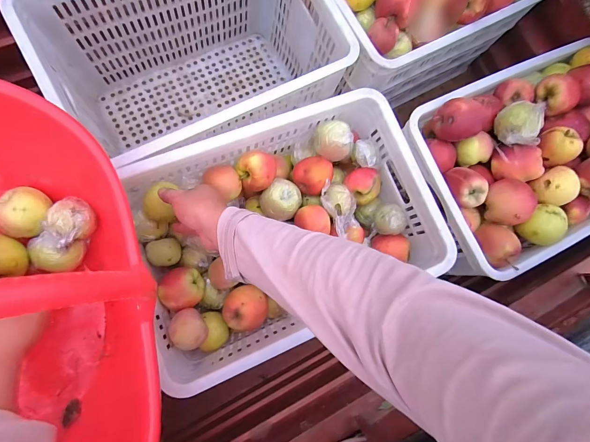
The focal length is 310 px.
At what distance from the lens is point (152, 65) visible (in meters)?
0.777

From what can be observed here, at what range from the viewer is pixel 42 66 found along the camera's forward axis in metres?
0.488

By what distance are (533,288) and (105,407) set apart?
0.730m

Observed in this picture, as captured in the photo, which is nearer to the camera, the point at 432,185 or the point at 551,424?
the point at 551,424

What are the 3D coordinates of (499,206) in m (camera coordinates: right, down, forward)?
(0.368, -0.027, 0.577)

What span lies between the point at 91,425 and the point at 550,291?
772 mm

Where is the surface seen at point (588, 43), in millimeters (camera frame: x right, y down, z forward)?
(624, -379, 687)

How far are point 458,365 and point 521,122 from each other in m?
0.549

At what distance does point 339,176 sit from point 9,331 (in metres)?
0.551

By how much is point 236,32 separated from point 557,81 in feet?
2.387

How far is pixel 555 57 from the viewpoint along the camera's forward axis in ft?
2.270

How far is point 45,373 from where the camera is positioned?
16.66 inches

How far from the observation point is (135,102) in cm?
78.0

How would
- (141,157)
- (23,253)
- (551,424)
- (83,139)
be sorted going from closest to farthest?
(551,424)
(83,139)
(23,253)
(141,157)

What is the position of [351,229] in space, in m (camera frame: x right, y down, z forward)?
(0.105, 0.016, 0.590)

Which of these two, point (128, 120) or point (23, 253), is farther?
point (128, 120)

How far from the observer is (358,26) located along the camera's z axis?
586mm

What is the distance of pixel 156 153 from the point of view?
497 mm

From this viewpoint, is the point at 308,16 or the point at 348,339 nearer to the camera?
the point at 348,339

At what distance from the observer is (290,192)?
1.945ft

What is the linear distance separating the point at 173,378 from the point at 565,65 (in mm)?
975

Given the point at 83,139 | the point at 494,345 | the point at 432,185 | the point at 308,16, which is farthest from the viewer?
the point at 308,16

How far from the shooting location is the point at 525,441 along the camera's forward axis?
0.489ft
